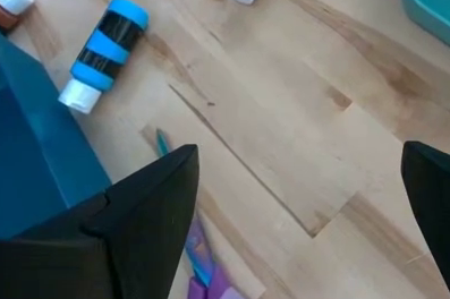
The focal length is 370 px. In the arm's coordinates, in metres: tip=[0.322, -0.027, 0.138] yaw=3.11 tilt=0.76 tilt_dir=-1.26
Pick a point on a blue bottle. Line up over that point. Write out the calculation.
Blue bottle: pixel (102, 52)
Going straight down, the gripper lands at: (357, 202)
Gap right in the picture ≈ -0.191 m
Gap up in the picture ≈ 0.117 m
Picture right, in the arm's axes = (cos(yaw), sin(yaw)) = (cos(3.11), sin(3.11)) = (-1.000, 0.032)
Picture up, in the arm's axes = (-sin(yaw), cos(yaw)) = (-0.032, -1.000)
Move = gap right * picture right + gap up * picture up = -0.191 * (-1.000, 0.032) + 0.117 * (-0.032, -1.000) = (0.187, -0.123) m
Target = tip + move = (0.322, -0.027) + (0.187, -0.123) = (0.509, -0.150) m
Distance to move = sqrt(0.187^2 + (-0.123)^2) = 0.224 m
Lined up already (within 0.02 m)? 0.224 >= 0.02, so no
